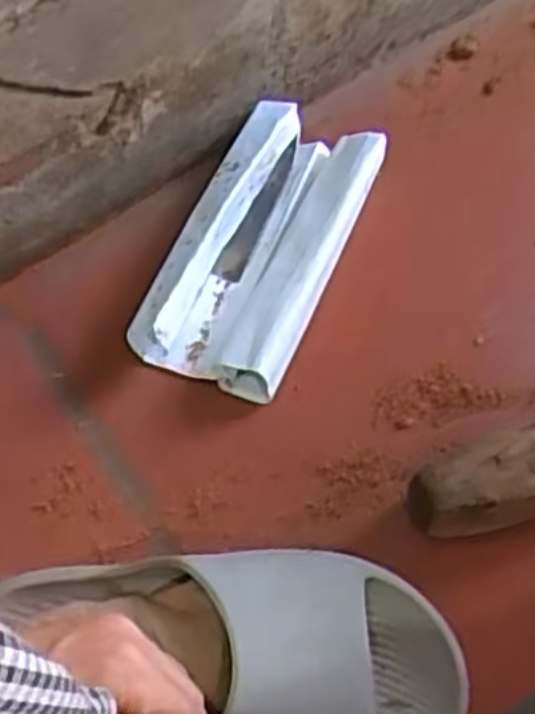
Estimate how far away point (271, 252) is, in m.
0.572
